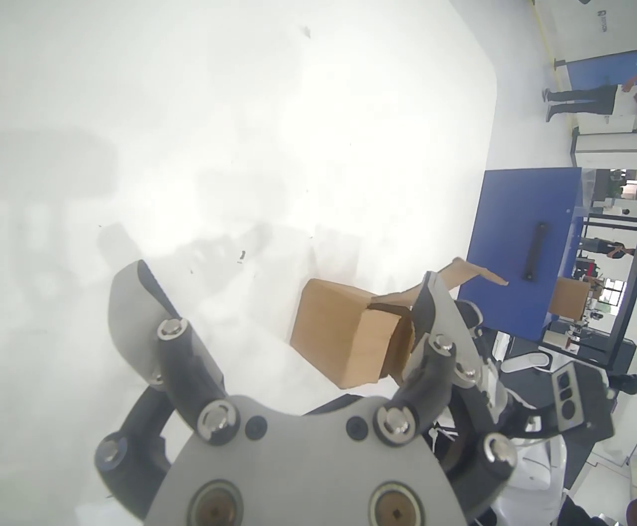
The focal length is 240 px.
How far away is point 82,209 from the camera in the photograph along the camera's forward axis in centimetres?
14.2

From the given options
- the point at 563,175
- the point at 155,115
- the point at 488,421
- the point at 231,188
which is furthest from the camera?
the point at 563,175

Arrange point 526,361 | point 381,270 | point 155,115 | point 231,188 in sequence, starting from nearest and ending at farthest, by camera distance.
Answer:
point 155,115 < point 231,188 < point 381,270 < point 526,361

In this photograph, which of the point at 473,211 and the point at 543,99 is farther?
the point at 543,99

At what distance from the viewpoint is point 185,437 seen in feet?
0.684

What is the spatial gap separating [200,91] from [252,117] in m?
0.042

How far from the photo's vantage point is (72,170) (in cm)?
13.5

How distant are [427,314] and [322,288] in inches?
5.65

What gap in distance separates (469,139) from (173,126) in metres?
0.486

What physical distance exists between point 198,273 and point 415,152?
327mm

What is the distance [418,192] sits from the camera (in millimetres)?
360

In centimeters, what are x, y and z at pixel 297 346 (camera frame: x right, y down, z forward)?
(-1.3, 9.1, 25.7)

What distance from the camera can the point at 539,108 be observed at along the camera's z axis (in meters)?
2.652

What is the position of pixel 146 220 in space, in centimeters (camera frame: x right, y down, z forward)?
(-11.5, -3.0, 16.4)

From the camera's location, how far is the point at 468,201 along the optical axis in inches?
18.48

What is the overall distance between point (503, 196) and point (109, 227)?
765 mm

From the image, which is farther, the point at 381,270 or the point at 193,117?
the point at 381,270

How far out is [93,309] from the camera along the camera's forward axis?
0.154 m

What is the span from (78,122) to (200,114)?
0.246ft

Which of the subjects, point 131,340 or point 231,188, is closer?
point 131,340

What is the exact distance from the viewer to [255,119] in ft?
0.641

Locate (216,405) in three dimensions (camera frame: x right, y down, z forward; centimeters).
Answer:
(-2.4, 3.7, 6.0)

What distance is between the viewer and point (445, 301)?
0.104 meters
